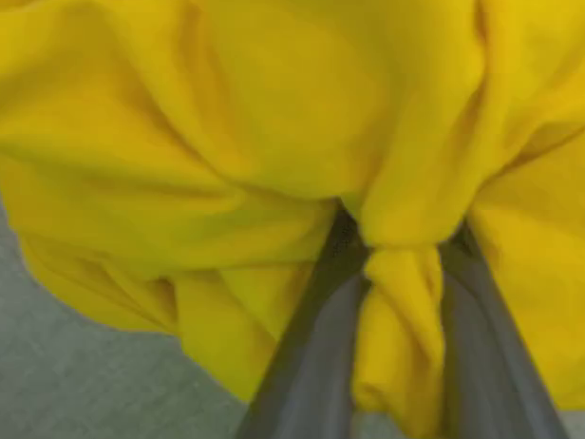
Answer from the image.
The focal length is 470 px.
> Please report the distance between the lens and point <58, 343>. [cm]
Depth: 12.2 centimeters.
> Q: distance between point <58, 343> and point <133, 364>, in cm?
That's roughly 1.7 centimeters.
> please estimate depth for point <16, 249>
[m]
0.122 meters or so.
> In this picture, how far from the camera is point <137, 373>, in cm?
I'd estimate 12.4 centimeters.
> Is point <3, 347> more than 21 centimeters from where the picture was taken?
Nope.
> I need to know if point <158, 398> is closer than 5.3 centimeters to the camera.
Nope.
